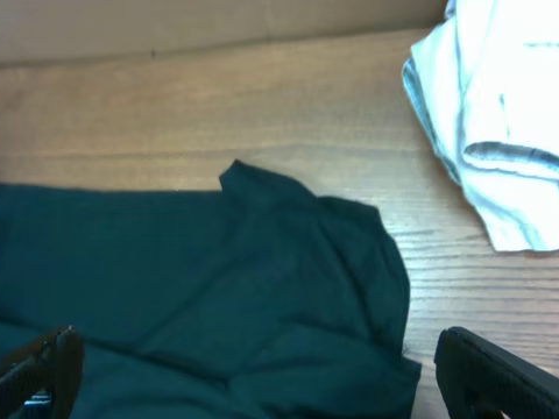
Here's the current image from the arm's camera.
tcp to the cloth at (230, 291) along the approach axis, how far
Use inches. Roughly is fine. 11 in
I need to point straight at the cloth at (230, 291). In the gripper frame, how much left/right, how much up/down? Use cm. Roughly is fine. 3 cm to the left, 19 cm down
